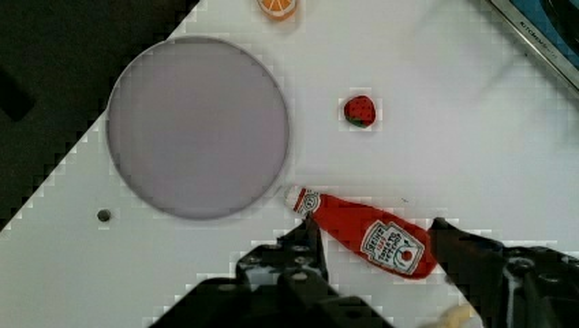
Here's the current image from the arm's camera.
Q1. what is distance of the bottle @ (365,233) to the camera
A rough figure will do. Use a full sentence. Not visible? Then just say 'NOT_FOUND'.
A1. The distance from the camera to the bottle @ (365,233) is 554 mm.

Q2. Tell me how far into the scene the spot at (357,52) sits, measured from the camera. A rough figure will do. Use a full sentence.
A2. Relative to the camera, the spot at (357,52) sits at a depth of 586 mm.

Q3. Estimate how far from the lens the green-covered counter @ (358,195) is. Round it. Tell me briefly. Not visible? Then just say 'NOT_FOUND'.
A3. NOT_FOUND

